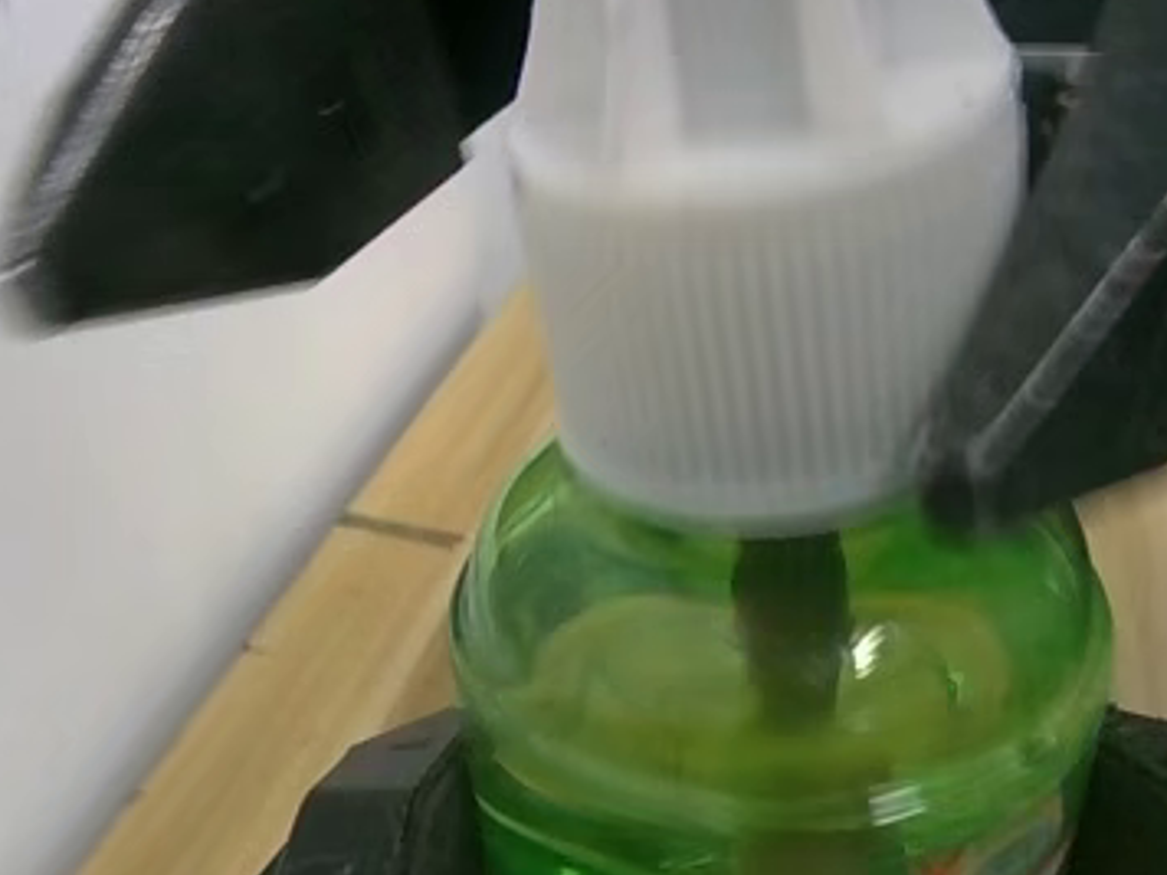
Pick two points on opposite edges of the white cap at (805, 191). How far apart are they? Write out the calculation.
Physical size ≈ 2.4 cm
Endpoints: (516, 191), (1021, 191)
Apparent size = 1021 − 516 = 505 px
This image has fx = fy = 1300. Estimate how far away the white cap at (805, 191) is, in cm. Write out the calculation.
Distance = focal length × physical size ÷ apparent size = 1300 × 2.4 ÷ 505 = 6.2 cm
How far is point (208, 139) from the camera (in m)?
0.097
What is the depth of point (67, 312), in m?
0.090
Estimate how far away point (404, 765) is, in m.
0.084
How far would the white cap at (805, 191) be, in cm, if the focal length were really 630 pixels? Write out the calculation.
Distance = focal length × physical size ÷ apparent size = 630 × 2.4 ÷ 505 = 3.0 cm
